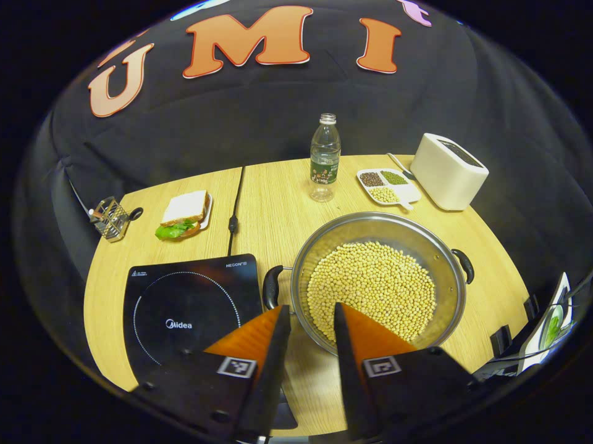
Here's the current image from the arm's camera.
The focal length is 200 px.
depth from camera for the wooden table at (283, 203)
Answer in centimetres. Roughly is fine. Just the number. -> 45
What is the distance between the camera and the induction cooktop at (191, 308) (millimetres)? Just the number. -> 233
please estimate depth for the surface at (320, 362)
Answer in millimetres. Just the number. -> 211
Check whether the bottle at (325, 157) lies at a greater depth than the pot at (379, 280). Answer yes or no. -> Yes.
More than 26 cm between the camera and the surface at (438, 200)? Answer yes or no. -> Yes.
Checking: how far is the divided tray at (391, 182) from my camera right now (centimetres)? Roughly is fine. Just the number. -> 49
